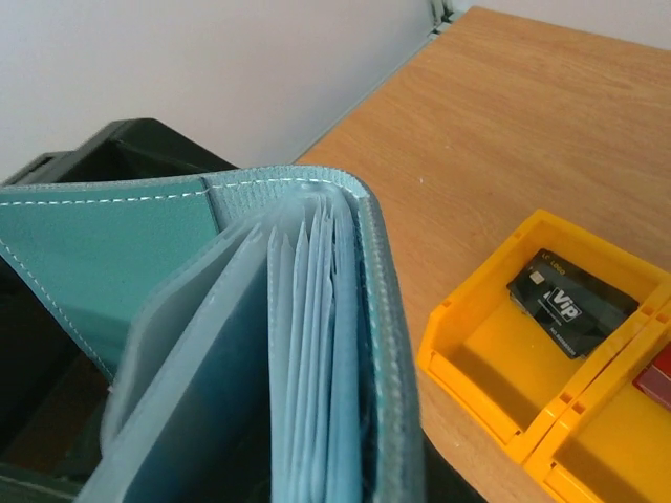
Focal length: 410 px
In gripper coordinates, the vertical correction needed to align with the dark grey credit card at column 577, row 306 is 12.7 cm down.
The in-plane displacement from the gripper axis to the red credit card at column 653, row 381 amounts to 25.4 cm right and 16.6 cm down.
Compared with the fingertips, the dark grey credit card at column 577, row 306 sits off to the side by 20.9 cm right.
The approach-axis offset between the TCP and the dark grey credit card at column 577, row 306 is 22.8 cm.
